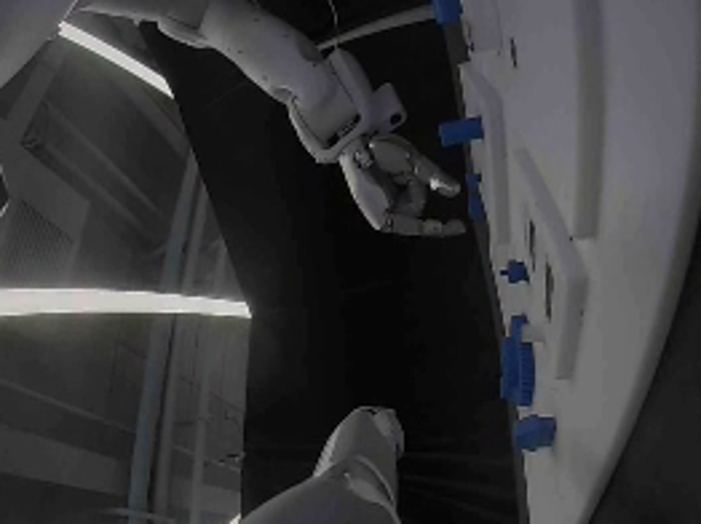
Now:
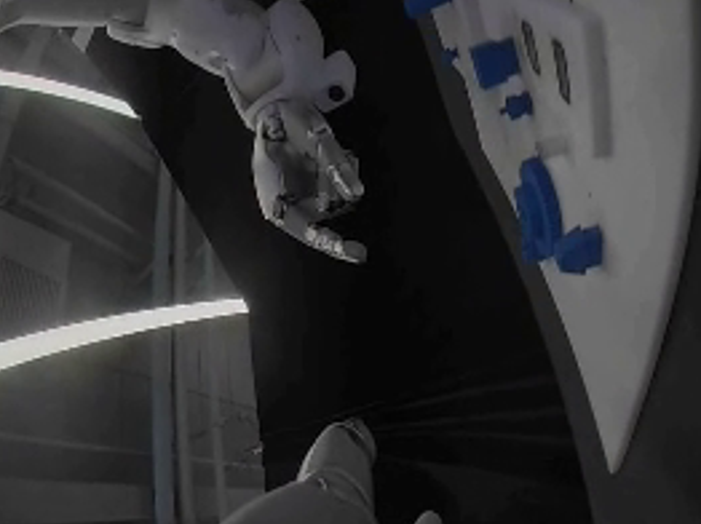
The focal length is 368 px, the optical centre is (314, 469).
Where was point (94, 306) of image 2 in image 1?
[103, 272]
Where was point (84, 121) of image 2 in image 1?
[124, 86]
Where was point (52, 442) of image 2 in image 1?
[39, 396]
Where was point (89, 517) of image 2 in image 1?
[64, 479]
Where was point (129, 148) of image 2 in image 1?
[162, 123]
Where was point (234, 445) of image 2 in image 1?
[216, 443]
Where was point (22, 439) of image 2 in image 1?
[11, 386]
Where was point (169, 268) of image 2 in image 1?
[182, 255]
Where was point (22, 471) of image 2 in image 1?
[6, 418]
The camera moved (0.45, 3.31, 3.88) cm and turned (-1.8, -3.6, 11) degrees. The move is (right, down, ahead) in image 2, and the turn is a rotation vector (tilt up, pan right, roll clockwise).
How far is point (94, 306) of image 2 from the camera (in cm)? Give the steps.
Match in image 1: (103, 272)
Lens distortion: too large to triangulate
Estimated depth ≈ 234.4 cm
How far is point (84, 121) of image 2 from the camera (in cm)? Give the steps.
Match in image 1: (124, 86)
Lens distortion: too large to triangulate
Estimated depth ≈ 226.8 cm
